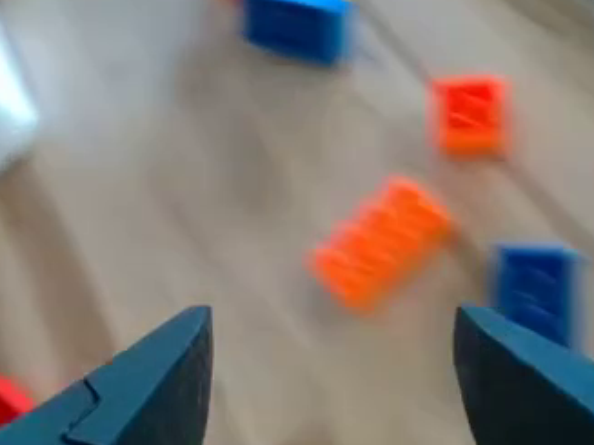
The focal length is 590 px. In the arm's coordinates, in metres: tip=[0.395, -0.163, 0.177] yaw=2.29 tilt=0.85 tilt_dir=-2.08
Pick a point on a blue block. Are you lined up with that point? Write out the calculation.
Blue block: pixel (295, 17)
Where the gripper would land, going straight down: (449, 427)
Gap right in the image ~ -0.058 m
Gap up in the image ~ 0.221 m
Image right, in the arm's axes = (cos(yaw), sin(yaw)) = (cos(2.29), sin(2.29)) = (-0.659, 0.752)
Image up, in the arm's axes = (-sin(yaw), cos(yaw)) = (-0.752, -0.659)
Move = gap right * image right + gap up * image up = -0.058 * (-0.659, 0.752) + 0.221 * (-0.752, -0.659) = (-0.128, -0.189) m
New position = tip + move = (0.395, -0.163) + (-0.128, -0.189) = (0.267, -0.352) m
Distance to move = sqrt((-0.128)**2 + (-0.189)**2) = 0.228 m
Lined up (within 0.02 m)? 0.228 >= 0.02, so no
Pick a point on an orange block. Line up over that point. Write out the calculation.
Orange block: pixel (378, 246)
Where the gripper would land, going straight down: (449, 427)
Gap right in the image ~ -0.022 m
Gap up in the image ~ 0.081 m
Image right, in the arm's axes = (cos(yaw), sin(yaw)) = (cos(2.29), sin(2.29)) = (-0.659, 0.752)
Image up, in the arm's axes = (-sin(yaw), cos(yaw)) = (-0.752, -0.659)
Move = gap right * image right + gap up * image up = -0.022 * (-0.659, 0.752) + 0.081 * (-0.752, -0.659) = (-0.046, -0.070) m
New position = tip + move = (0.395, -0.163) + (-0.046, -0.070) = (0.349, -0.233) m
Distance to move = sqrt((-0.046)**2 + (-0.070)**2) = 0.084 m
Lined up before moving (within 0.02 m)? 0.084 >= 0.02, so no
